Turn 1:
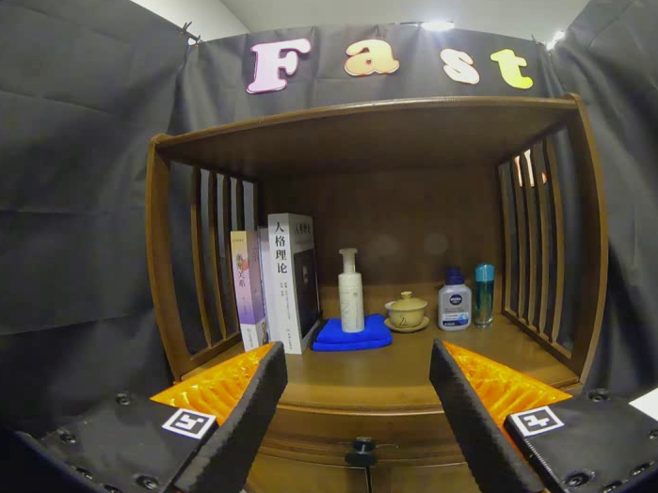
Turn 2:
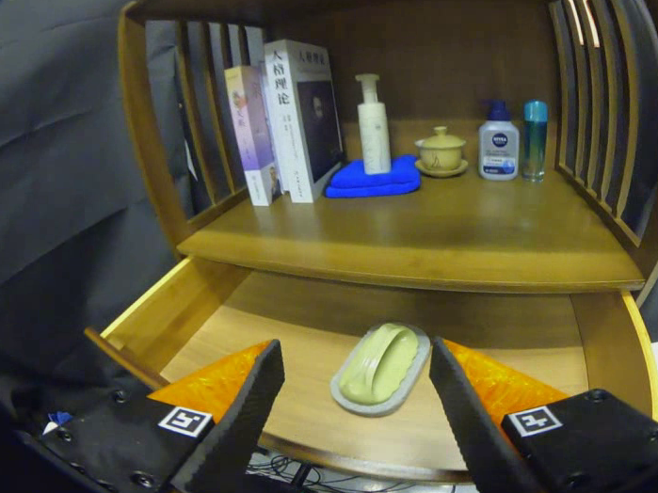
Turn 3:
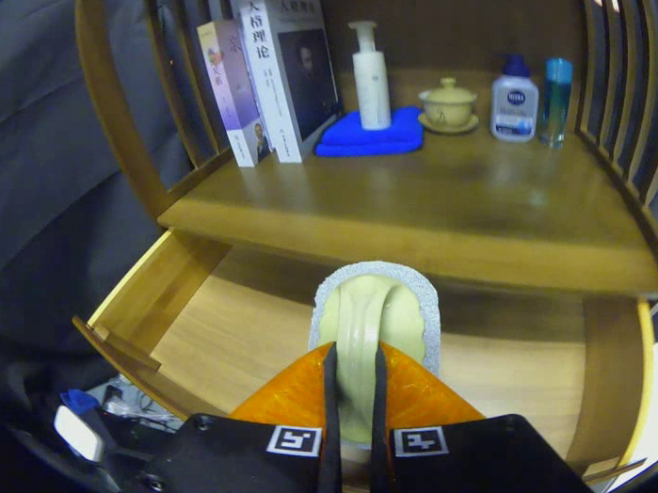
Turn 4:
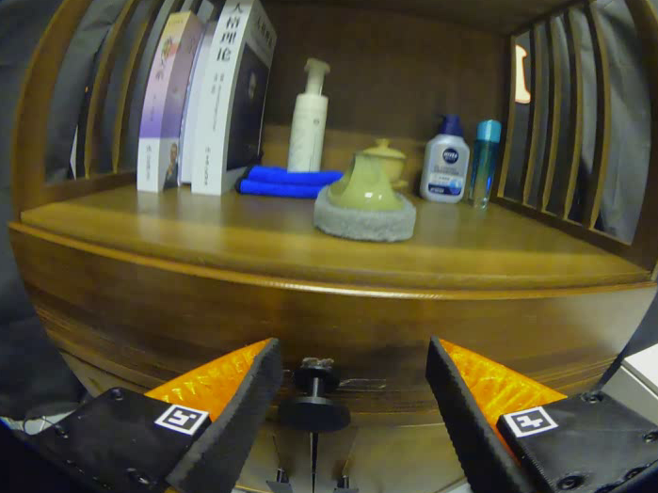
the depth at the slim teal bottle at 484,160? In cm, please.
37.6cm.

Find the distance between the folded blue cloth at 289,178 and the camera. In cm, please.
32.1cm.

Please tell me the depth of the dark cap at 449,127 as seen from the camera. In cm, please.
36.3cm.

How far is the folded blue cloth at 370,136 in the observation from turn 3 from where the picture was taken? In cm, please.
35.6cm.

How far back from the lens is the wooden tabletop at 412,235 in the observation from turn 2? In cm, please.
31.6cm.

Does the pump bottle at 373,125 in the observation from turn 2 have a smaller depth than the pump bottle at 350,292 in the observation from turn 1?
Yes.

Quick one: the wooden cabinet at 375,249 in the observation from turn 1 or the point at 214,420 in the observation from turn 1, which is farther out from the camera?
The wooden cabinet at 375,249 in the observation from turn 1.

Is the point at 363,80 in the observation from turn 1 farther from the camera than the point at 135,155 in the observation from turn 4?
Yes.

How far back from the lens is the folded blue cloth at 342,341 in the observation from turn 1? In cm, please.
50.0cm.

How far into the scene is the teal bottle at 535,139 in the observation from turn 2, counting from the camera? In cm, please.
35.5cm.

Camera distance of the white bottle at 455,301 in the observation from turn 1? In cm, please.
52.2cm.

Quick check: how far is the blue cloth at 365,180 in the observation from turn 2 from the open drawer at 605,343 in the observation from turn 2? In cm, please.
38.1cm.

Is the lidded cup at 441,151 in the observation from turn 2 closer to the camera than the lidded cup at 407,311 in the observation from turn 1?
Yes.

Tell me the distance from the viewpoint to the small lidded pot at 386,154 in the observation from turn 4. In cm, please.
37.0cm.

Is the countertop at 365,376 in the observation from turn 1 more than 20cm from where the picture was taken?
Yes.

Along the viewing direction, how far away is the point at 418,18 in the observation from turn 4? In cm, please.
37.1cm.

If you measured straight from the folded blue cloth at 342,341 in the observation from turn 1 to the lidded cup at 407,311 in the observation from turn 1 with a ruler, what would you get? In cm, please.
13.3cm.

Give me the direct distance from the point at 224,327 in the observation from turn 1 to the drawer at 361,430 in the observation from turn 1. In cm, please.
31.0cm.

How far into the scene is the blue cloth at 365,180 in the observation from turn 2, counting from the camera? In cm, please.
41.9cm.

